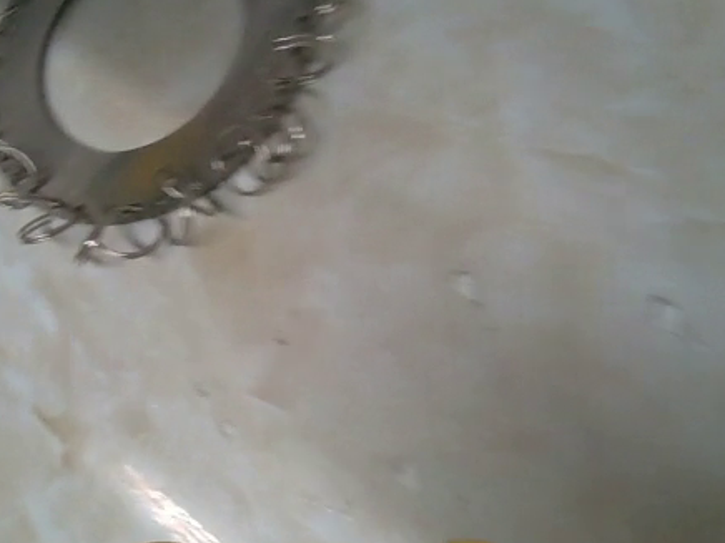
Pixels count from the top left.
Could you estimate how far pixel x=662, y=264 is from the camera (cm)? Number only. 17.4
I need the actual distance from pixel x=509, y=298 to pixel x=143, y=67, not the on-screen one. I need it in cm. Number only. 15.6
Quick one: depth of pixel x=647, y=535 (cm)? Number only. 15.7
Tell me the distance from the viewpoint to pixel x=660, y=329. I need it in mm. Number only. 170
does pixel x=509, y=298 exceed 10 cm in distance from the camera yes
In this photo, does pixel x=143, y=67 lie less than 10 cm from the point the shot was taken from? no
